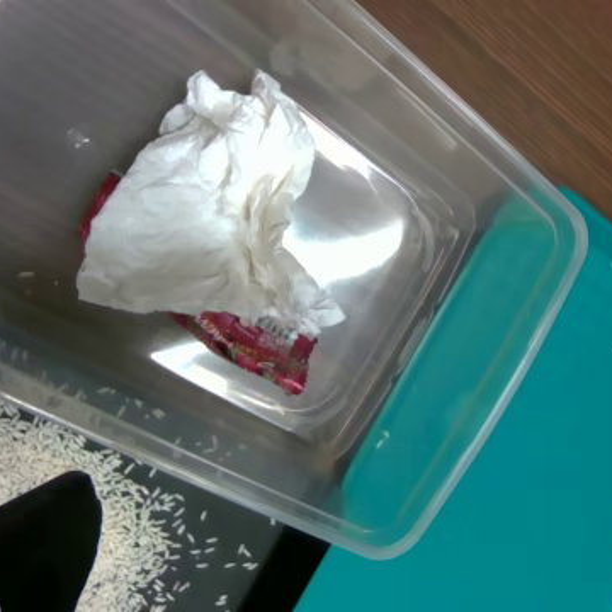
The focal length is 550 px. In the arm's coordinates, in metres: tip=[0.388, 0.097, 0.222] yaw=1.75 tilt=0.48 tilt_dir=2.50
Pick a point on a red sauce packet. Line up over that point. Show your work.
Red sauce packet: at (259, 347)
Spot straight below the gripper: (229, 327)
Offset right in the picture ≈ 0.014 m
Offset up in the picture ≈ -0.011 m
Picture right, in the arm's axes = (cos(yaw), sin(yaw)) = (cos(1.75), sin(1.75)) = (-0.178, 0.984)
Picture up, in the arm's axes = (-sin(yaw), cos(yaw)) = (-0.984, -0.178)
Move = offset right × picture right + offset up × picture up = 0.014 × (-0.178, 0.984) + (-0.011) × (-0.984, -0.178) = (0.008, 0.016) m
Goal = tip + move = (0.388, 0.097) + (0.008, 0.016) = (0.396, 0.113) m
Distance to move = √(0.008² + 0.016²) = 0.018 m
Lined up to begin with (within 0.02 m)? 0.018 < 0.02, so yes
